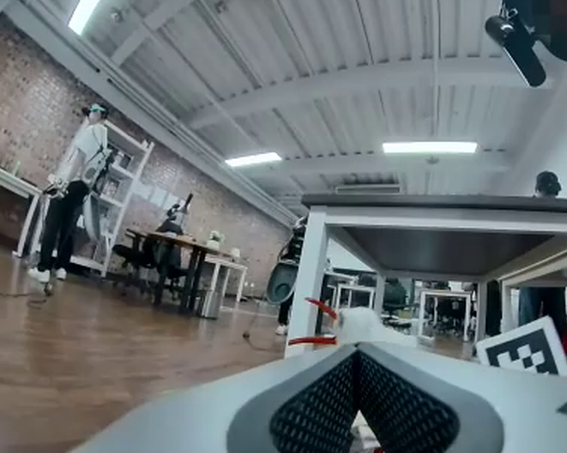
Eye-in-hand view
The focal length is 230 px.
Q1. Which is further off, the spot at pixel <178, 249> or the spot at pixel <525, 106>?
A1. The more distant is the spot at pixel <178, 249>.

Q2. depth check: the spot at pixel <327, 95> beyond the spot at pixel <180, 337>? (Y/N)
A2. Y.

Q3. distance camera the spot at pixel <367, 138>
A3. I'd estimate 3.34m.

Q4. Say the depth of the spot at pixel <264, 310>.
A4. It's roughly 4.08m from the lens.

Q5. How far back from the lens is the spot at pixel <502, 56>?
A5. Maybe 1.29m.

